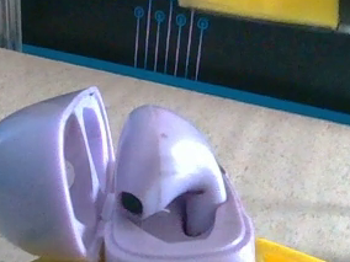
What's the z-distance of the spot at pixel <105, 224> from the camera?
About 0.066 m.
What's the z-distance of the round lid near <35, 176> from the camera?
About 0.058 m.
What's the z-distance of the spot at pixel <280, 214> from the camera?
About 0.480 m.
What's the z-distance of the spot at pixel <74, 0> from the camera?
About 0.807 m.
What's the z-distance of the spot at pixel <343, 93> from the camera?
About 0.714 m.
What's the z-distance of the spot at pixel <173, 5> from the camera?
About 0.749 m.
